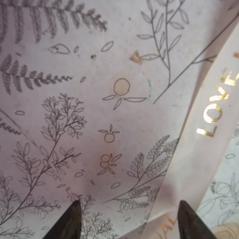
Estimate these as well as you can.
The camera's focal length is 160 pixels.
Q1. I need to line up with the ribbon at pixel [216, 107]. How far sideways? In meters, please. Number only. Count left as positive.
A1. -0.047

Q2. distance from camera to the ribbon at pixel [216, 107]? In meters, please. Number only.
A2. 0.084

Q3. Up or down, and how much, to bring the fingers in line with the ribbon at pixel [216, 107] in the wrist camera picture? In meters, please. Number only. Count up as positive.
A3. 0.055

